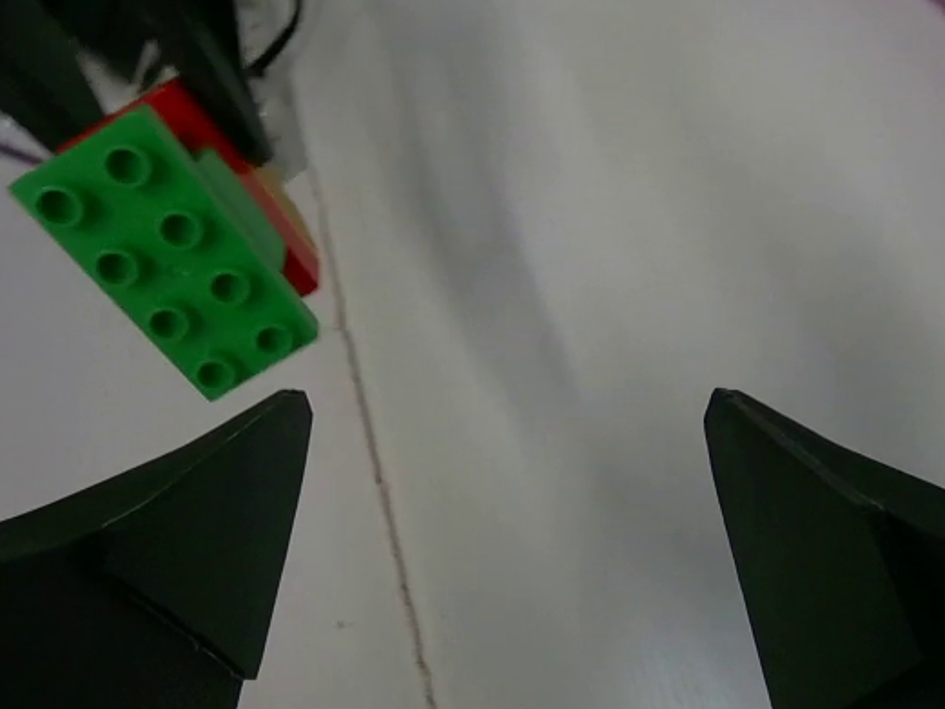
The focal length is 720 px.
Determine the physical width of the green brick at (126, 200). Report lengths in cm. Tell me briefly.
Answer:
A grasp on the green brick at (126, 200) requires a jaw opening of about 3.1 cm.
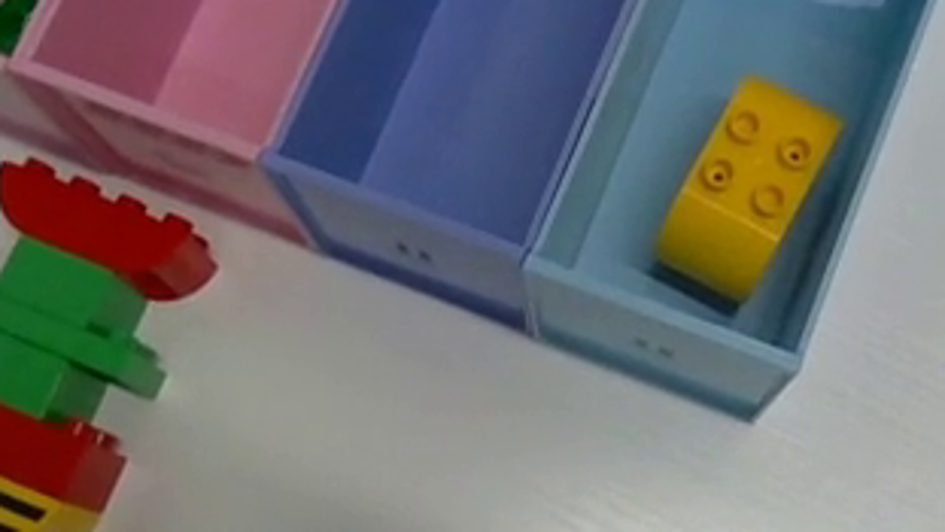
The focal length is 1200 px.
Determine the physical width of the yellow brick at (745, 193). Report lengths in cm. Tell me briefly.
Answer:
A grasp on the yellow brick at (745, 193) requires a jaw opening of about 3.0 cm.
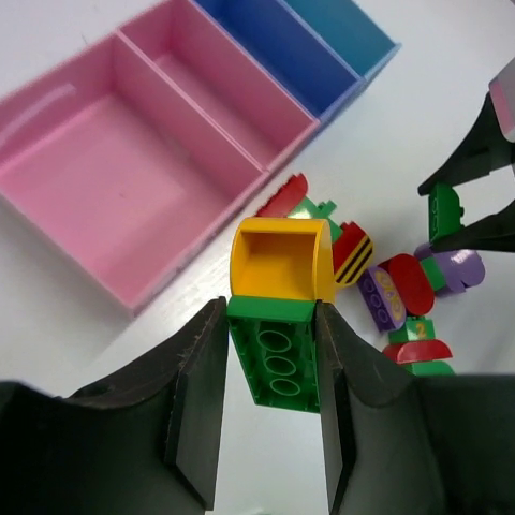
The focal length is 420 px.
Determine the physical width of the purple brick at (381, 297). Report lengths in cm. Tell me briefly.
Answer:
A grasp on the purple brick at (381, 297) requires a jaw opening of about 3.4 cm.
